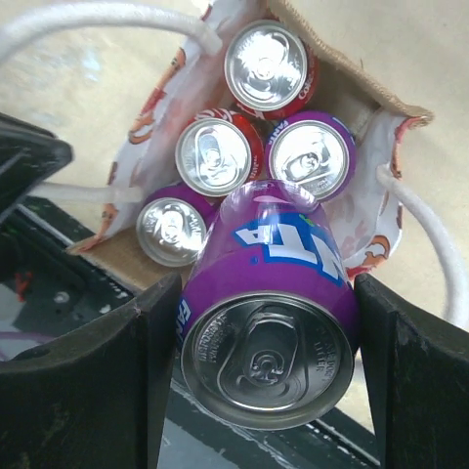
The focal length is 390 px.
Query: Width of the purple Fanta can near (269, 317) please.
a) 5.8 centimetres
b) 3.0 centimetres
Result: a
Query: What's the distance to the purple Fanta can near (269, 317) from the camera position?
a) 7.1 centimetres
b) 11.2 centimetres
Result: b
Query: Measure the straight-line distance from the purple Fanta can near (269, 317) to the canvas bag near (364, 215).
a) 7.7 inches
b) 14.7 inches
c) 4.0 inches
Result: a
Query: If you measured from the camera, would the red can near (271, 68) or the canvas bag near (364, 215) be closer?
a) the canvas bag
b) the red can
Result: b
